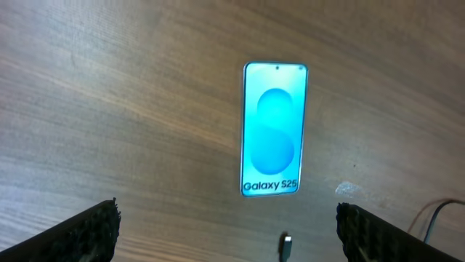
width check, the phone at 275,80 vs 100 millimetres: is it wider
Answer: no
